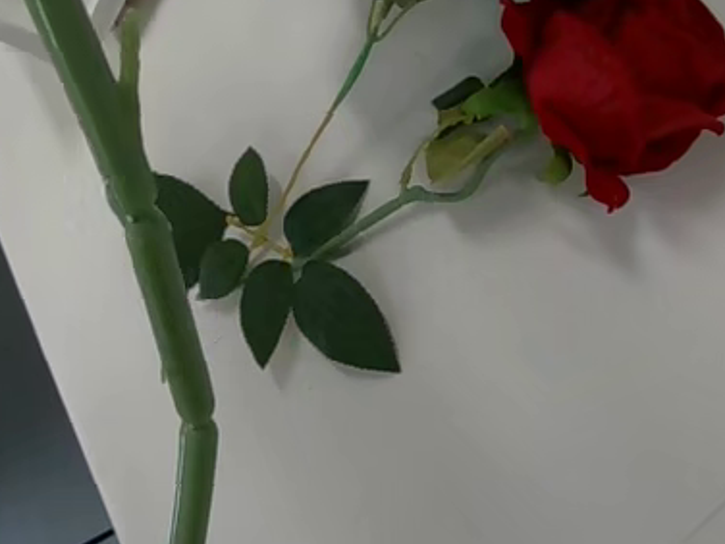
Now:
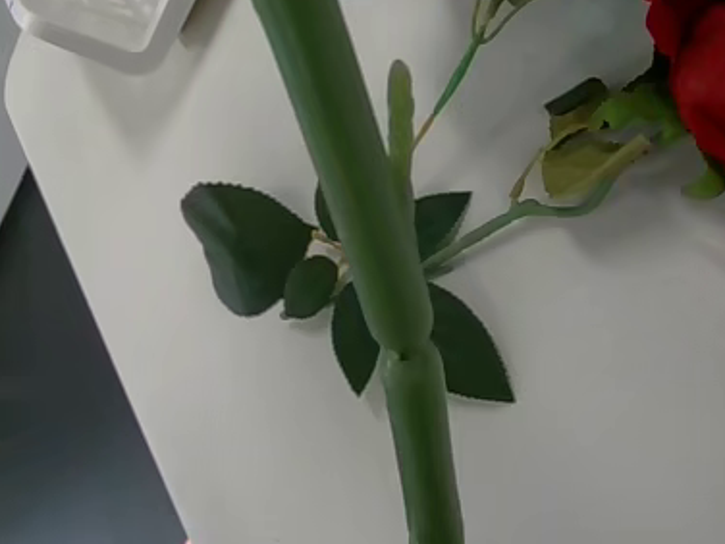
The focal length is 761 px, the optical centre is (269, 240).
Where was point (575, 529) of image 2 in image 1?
[448, 485]
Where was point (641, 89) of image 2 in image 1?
[503, 85]
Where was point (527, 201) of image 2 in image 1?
[414, 187]
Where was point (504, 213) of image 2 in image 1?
[395, 198]
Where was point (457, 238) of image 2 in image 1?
[356, 222]
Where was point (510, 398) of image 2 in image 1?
[396, 368]
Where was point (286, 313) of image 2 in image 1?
[201, 294]
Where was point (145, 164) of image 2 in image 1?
[77, 155]
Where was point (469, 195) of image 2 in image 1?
[367, 183]
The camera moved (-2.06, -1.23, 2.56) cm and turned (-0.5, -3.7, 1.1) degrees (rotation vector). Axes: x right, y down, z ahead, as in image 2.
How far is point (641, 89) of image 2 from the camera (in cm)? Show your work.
Same point in image 1: (503, 85)
Lens distortion: small
Corrected for the turn = (503, 85) rotated by (0.5, 3.7, -1.1) degrees = (555, 69)
Disparity in x = 555 − 641 = -86 px
Pixels from centre = 555 − 269 = 286 px
Depth = (focal length × move right − pixels from centre × move ahead) / disparity = (761 × (-2.06) − 286 × 2.56) / (-86) = (-1567.66 − 732.16) / (-86) = -2299.82 / (-86) = 26.7 cm
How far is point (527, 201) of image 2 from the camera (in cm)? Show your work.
Same point in image 1: (414, 187)
Lens distortion: small
Corrected for the turn = (414, 187) rotated by (0.5, 3.7, -1.1) degrees = (465, 176)
Disparity in x = 465 − 527 = -62 px
Pixels from centre = 465 − 269 = 196 px
Depth = (focal length × move right − pixels from centre × move ahead) / disparity = (761 × (-2.06) − 196 × 2.56) / (-62) = (-1567.66 − 501.76) / (-62) = -2069.42 / (-62) = 33.4 cm
